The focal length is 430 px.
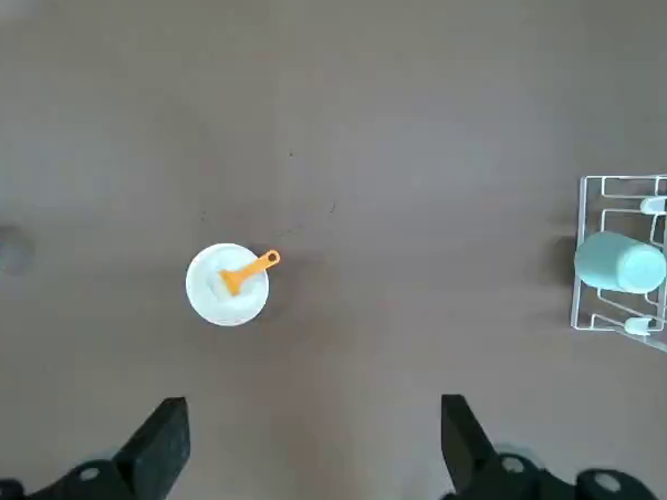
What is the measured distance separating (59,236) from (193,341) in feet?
0.86

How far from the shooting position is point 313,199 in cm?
64.4

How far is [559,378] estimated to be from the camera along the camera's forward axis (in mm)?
659

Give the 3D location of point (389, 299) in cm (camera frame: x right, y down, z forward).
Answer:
(8.7, 7.5, 65.5)

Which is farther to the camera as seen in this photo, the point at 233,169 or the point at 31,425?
the point at 31,425

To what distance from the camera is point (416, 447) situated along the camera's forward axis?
0.68 meters

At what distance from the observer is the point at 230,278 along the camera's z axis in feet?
2.11

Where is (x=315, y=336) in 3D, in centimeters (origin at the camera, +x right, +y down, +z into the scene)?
(-2.7, 13.5, 66.6)

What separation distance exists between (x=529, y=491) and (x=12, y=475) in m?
0.90

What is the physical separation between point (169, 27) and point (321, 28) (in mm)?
222

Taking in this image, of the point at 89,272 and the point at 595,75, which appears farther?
the point at 89,272

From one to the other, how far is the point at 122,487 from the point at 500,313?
0.64 meters

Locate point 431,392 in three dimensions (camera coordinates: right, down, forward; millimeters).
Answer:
(155, 223, 668)

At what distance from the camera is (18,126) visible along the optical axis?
0.65m

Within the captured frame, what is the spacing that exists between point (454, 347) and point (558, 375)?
170 mm

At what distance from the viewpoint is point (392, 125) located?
62.8 cm

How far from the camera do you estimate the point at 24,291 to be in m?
0.67

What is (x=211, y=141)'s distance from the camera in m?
0.64

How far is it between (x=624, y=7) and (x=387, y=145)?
1.274 feet

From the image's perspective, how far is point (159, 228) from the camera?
656 millimetres
